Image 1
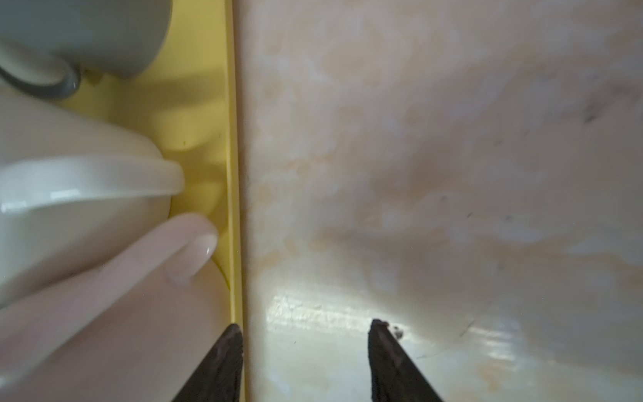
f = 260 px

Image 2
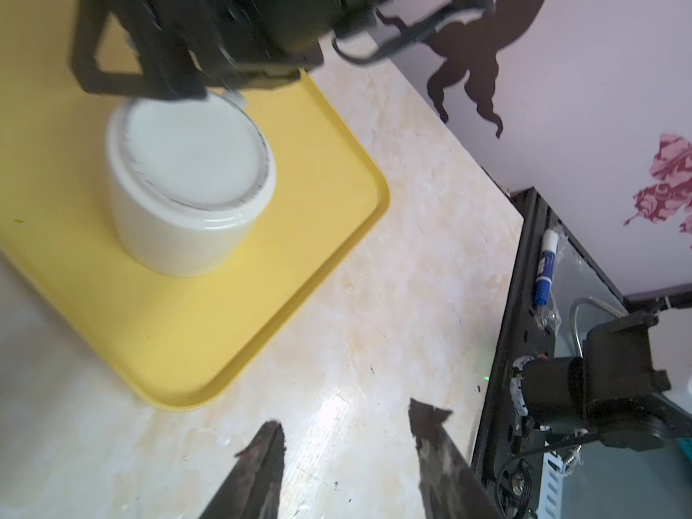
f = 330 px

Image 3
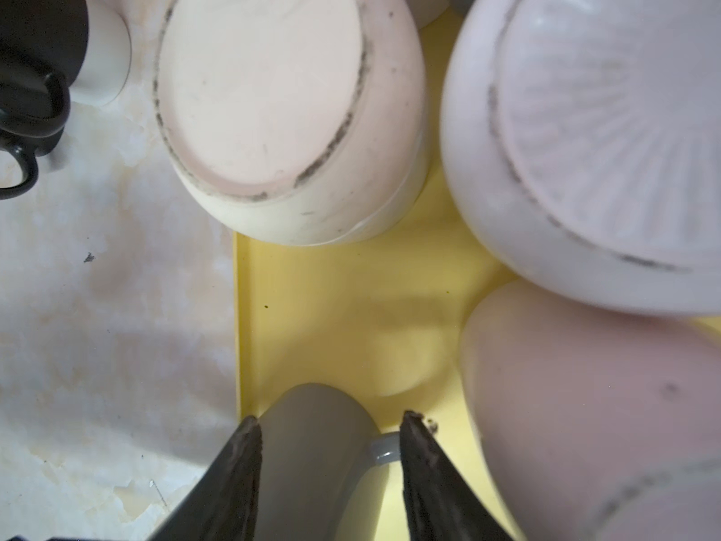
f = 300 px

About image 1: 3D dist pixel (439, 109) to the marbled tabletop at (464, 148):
1.9 centimeters
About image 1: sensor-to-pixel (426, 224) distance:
12.0 centimeters
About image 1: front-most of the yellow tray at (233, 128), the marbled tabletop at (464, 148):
the marbled tabletop
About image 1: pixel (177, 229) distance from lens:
11.4 centimeters
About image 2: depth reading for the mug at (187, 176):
16.1 centimeters
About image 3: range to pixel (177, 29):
8.0 centimeters
